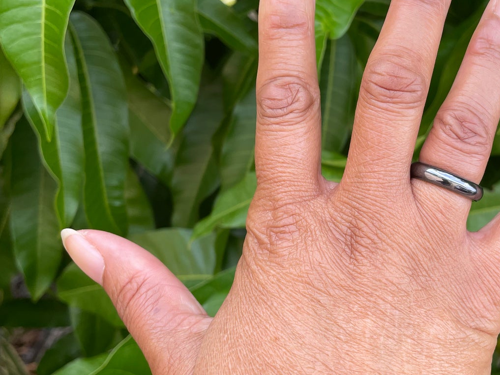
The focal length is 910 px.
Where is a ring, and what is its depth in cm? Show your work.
Pixel: (446, 180)
Edge pixels: (410, 166), (482, 194)
Size in the image = sqrt((482 - 410)**2 + (194 - 166)**2) = 77 px
True size ~ 2.5 cm
Distance from the camera = focal length * true size / size in the image = 910 * 2.5 / 77 = 29.5 cm
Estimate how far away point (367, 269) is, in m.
0.282
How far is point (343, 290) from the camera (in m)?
0.282
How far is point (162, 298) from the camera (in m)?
0.317
